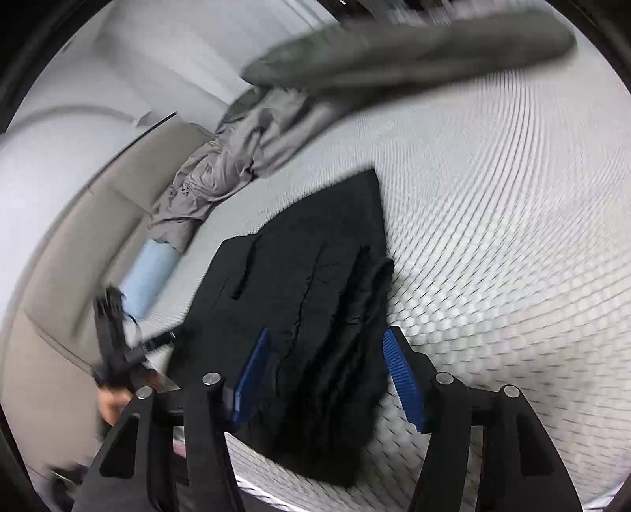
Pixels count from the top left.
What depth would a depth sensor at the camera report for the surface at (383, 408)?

12.1 cm

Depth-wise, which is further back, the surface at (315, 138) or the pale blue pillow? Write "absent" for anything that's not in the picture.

the pale blue pillow

